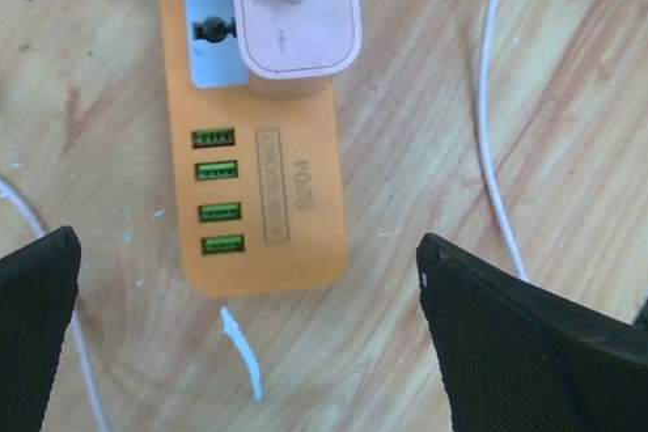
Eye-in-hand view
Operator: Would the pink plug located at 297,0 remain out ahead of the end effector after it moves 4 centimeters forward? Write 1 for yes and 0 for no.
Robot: 0
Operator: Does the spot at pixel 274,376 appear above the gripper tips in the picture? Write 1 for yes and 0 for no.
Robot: 0
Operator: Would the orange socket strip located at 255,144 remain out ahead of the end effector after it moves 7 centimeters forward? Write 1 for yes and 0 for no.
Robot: 0
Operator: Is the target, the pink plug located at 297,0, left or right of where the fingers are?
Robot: Right
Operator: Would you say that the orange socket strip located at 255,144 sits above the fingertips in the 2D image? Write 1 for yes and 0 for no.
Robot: 1
